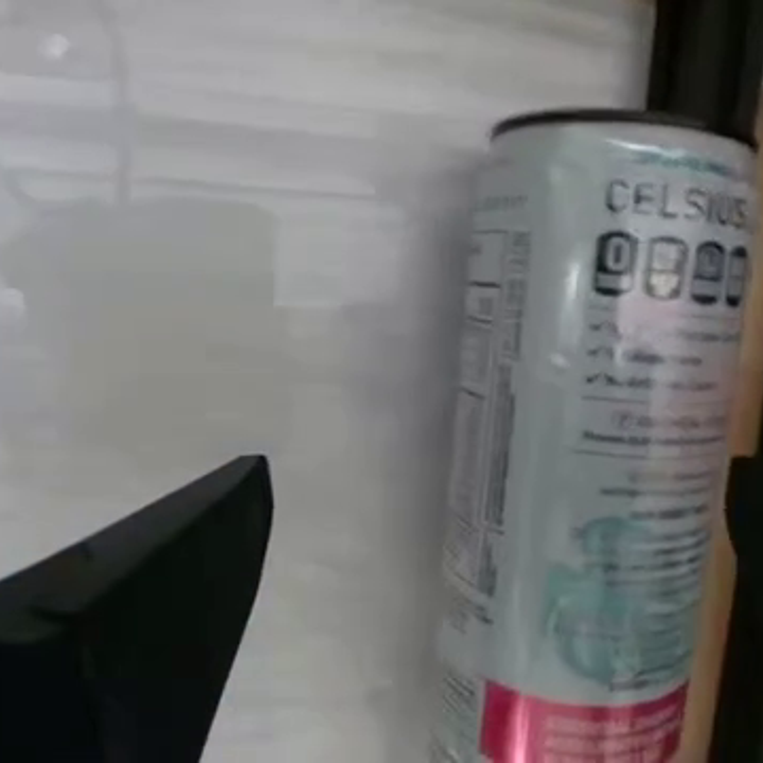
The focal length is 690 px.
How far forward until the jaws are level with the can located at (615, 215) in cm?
2.7
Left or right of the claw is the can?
right
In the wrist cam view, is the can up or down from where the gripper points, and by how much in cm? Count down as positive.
-4.0
